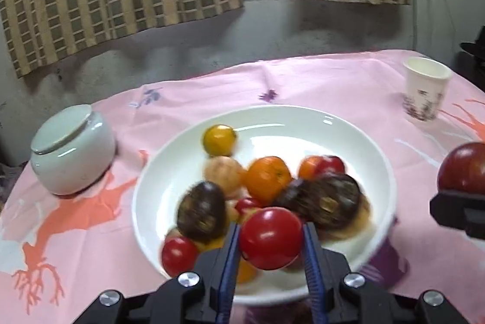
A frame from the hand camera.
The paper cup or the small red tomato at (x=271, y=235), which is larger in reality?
The paper cup.

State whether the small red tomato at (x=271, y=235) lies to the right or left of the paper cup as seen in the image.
Left.

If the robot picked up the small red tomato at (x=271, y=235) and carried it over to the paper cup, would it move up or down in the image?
Up.

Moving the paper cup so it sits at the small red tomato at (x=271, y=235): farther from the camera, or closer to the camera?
Closer.

